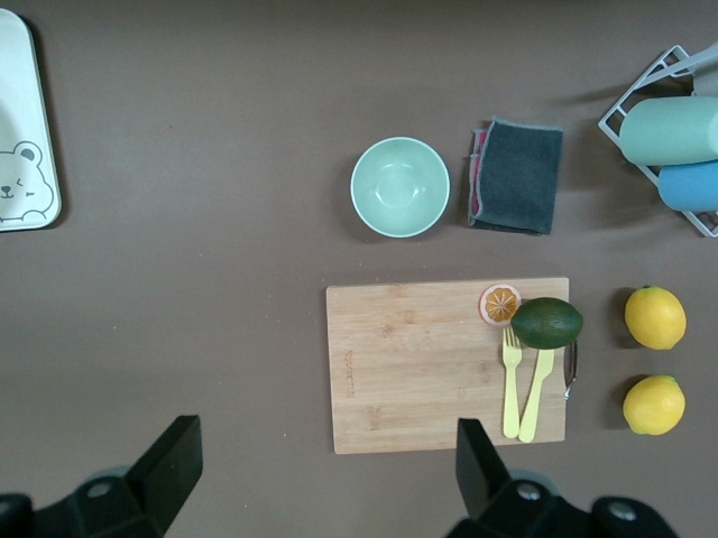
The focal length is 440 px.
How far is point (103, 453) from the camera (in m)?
0.613
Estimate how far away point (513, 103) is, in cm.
57.0
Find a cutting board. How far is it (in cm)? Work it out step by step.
Position in the image: (448, 364)
Opposite edges: (446, 282), (453, 447)
Span in pixels = sqrt((453 - 446)^2 + (447 - 282)^2) = 165 px
Physical span: about 23.7 cm
Distance from the camera = focal length * physical span / span in pixels = 440 * 23.7 / 165 = 63.2 cm
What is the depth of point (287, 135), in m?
0.567
